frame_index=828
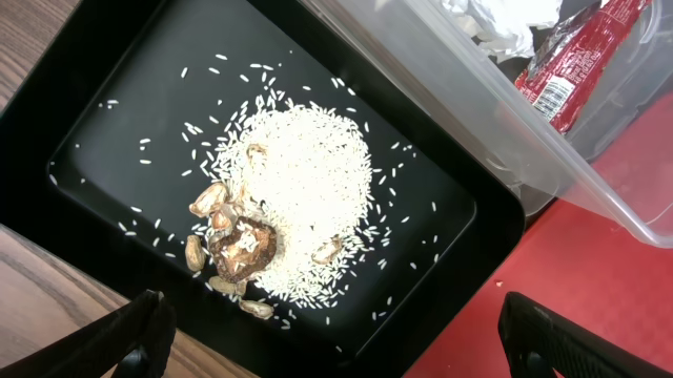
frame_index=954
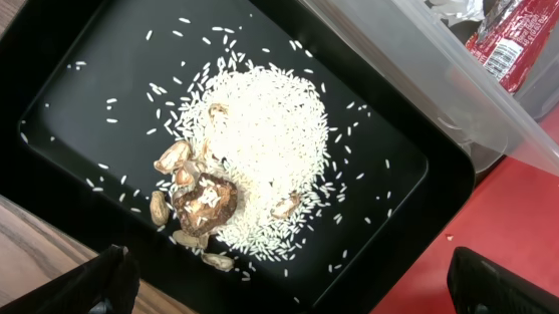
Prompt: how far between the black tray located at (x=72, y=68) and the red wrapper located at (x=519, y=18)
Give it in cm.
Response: Approximately 29.6 centimetres.

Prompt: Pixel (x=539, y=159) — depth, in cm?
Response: Approximately 15.3 centimetres.

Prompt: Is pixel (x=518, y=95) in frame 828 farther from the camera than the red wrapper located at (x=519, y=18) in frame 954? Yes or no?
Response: No.

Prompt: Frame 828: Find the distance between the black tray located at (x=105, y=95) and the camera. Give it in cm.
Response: Approximately 20.5 centimetres.

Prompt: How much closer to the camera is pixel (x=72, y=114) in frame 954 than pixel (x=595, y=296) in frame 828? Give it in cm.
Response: 5.8 centimetres.

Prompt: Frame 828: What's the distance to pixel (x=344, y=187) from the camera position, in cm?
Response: Approximately 23.0 centimetres.

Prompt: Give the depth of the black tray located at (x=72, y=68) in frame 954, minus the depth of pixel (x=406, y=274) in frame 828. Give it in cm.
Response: -4.0 centimetres.

